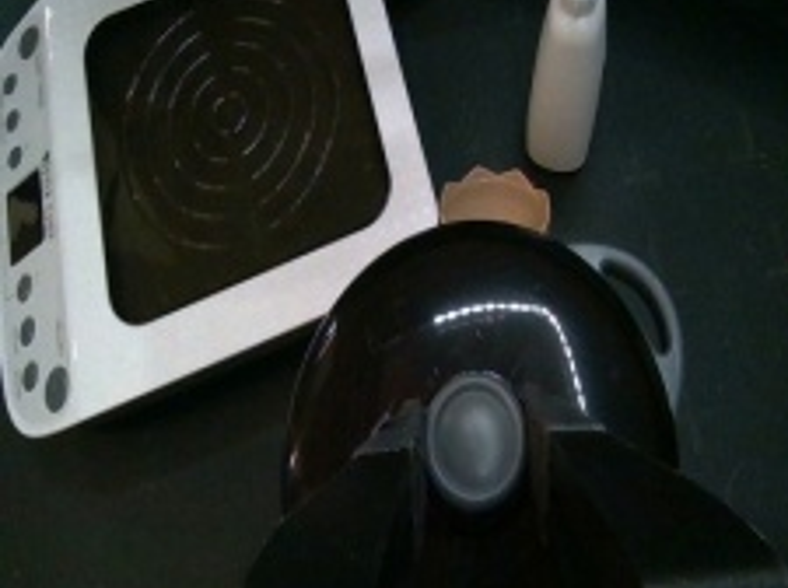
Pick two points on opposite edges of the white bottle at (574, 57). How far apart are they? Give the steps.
Actual size ≈ 2.5 cm
Edges: (536, 52), (602, 62)
Apparent size = sqrt((602 - 536)^2 + (62 - 52)^2) = 67 px
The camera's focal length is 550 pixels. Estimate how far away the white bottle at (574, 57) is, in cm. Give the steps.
Depth = focal length * actual size / apparent size = 550 * 2.5 / 67 = 20.5 cm
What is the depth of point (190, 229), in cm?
22.2
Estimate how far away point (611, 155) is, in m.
0.248
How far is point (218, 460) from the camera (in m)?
0.230
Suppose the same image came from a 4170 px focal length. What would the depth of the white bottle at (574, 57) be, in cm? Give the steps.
Depth = focal length * actual size / apparent size = 4170 * 2.5 / 67 = 155.6 cm
